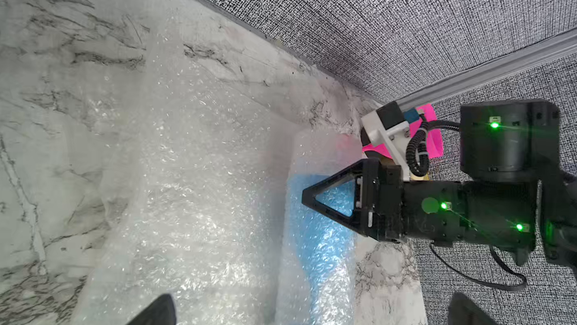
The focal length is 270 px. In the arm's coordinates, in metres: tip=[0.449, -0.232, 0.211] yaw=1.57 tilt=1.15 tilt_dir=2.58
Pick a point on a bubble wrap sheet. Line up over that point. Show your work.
Bubble wrap sheet: pixel (193, 244)
Where the gripper would land: (112, 292)
Offset right in the image ≈ 0.059 m
Offset up in the image ≈ 0.038 m
Image right, in the arm's axes = (cos(yaw), sin(yaw)) = (cos(1.57), sin(1.57)) = (0.001, 1.000)
Image up, in the arm's axes = (-sin(yaw), cos(yaw)) = (-1.000, 0.001)
Move = offset right × image right + offset up × image up = 0.059 × (0.001, 1.000) + 0.038 × (-1.000, 0.001) = (-0.038, 0.059) m
Goal = tip + move = (0.449, -0.232) + (-0.038, 0.059) = (0.411, -0.173) m
Length of the move = √((-0.038)² + 0.059²) = 0.070 m
Lined up to begin with (within 0.02 m)? 0.070 ≥ 0.02, so no
